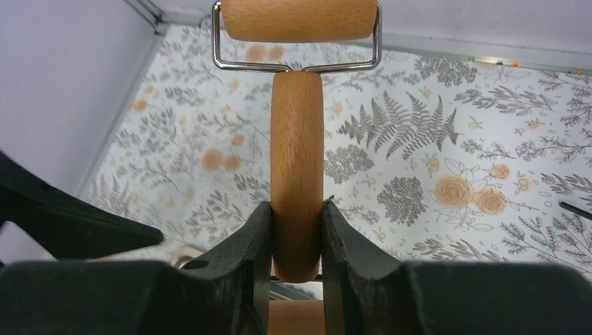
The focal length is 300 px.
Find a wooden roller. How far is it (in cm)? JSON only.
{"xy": [280, 21], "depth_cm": 11.3}
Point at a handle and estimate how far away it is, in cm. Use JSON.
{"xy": [297, 95], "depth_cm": 12.2}
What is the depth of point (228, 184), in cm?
47.7
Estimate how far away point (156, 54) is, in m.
0.62
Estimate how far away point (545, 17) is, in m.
0.34
